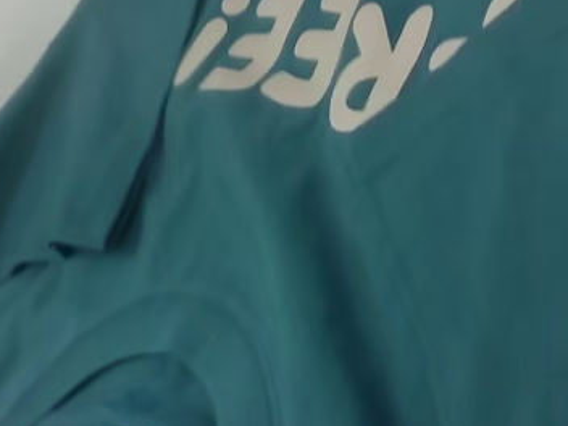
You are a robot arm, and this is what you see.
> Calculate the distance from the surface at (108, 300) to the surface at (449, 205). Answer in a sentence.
The distance of the surface at (108, 300) from the surface at (449, 205) is about 168 millimeters.
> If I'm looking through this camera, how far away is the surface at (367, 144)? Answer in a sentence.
The surface at (367, 144) appears at a camera distance of 330 millimeters.
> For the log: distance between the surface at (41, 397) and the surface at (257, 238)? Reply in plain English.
Straight-line distance, the surface at (41, 397) to the surface at (257, 238): 128 millimeters.
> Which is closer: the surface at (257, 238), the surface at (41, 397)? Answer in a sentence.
The surface at (257, 238) and the surface at (41, 397) differ in depth, and the closer of them is the surface at (257, 238).
